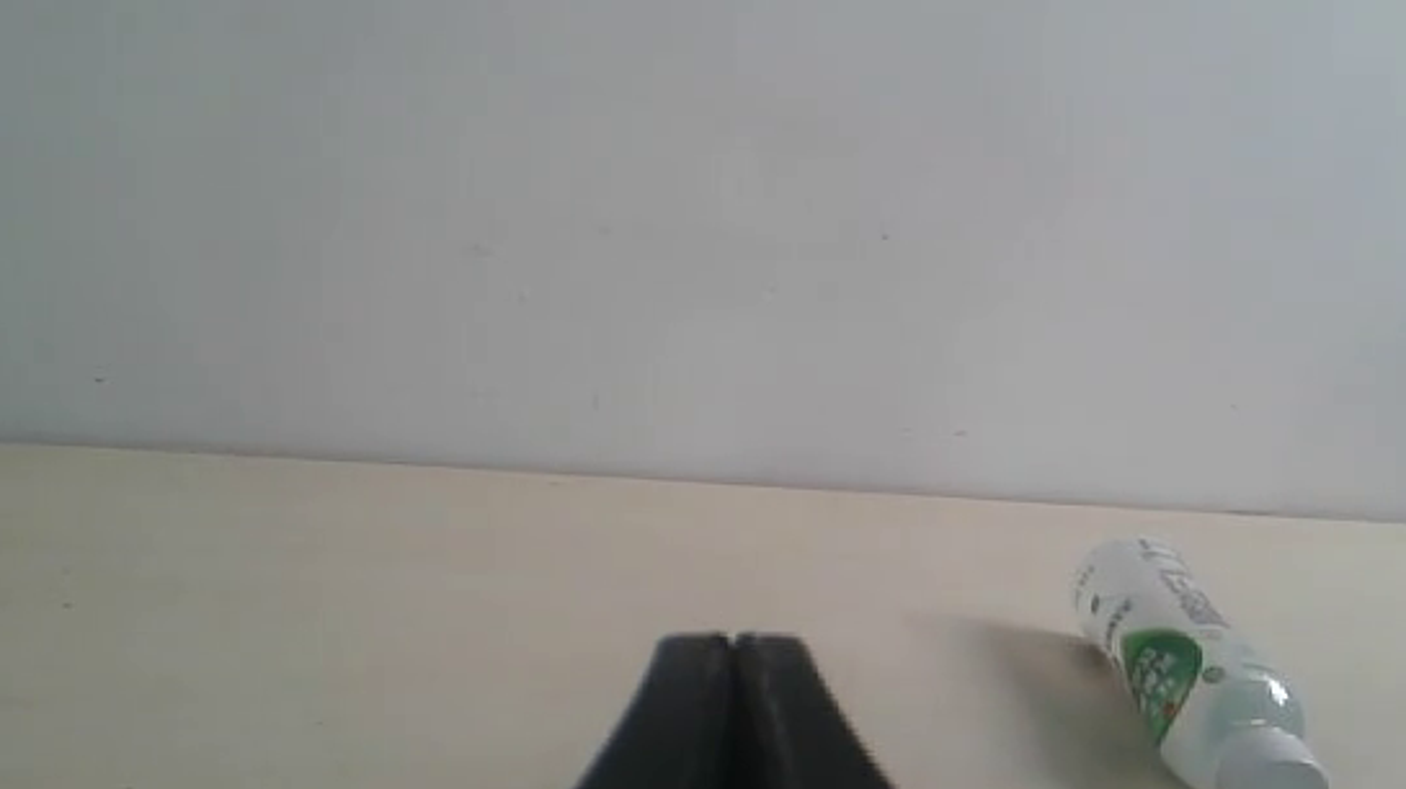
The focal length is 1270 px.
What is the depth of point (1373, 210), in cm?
81.3
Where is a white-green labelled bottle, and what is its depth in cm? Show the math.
Location: (1226, 718)
Opposite edges: (1151, 729), (1250, 647)
Apparent size = sqrt((1250 - 1151)^2 + (729 - 647)^2) = 129 px
Physical size ≈ 5.7 cm
Distance from the camera = focal length * physical size / apparent size = 1270 * 5.7 / 129 = 56.1 cm
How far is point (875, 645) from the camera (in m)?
0.63
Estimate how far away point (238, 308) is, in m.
0.66
